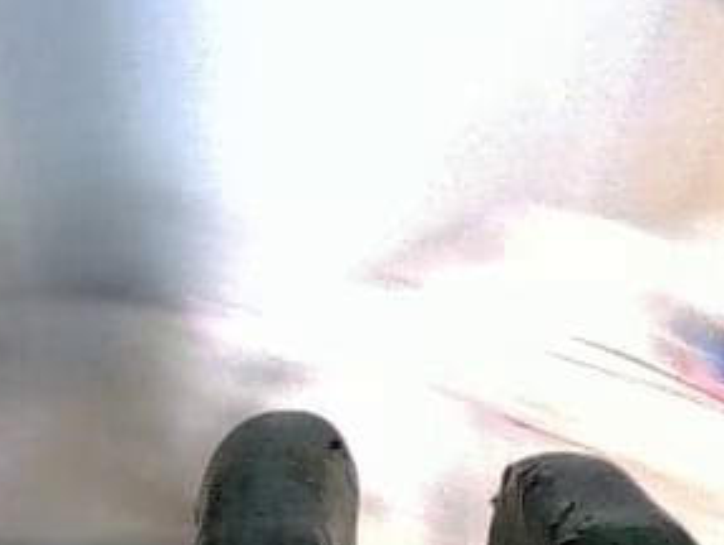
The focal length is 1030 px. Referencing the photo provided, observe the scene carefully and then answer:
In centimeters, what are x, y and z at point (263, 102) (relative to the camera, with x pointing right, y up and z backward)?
(-2.5, 4.2, -25.9)

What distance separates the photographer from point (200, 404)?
0.866ft

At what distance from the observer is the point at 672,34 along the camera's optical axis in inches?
15.69

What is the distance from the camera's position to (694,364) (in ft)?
0.93

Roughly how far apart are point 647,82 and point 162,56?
238 mm

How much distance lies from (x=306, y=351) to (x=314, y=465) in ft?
0.63

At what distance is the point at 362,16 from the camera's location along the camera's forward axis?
267 millimetres

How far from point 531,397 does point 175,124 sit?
117mm

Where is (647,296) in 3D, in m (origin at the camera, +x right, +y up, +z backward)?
(0.083, -0.007, -0.300)

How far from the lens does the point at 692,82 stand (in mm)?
410

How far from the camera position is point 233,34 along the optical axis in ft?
0.78

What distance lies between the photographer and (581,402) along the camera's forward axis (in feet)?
0.90

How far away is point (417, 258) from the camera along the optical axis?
1.184ft

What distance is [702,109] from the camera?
41.1 centimetres

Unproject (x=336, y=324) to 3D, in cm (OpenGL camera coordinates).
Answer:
(-0.7, -1.5, -28.8)
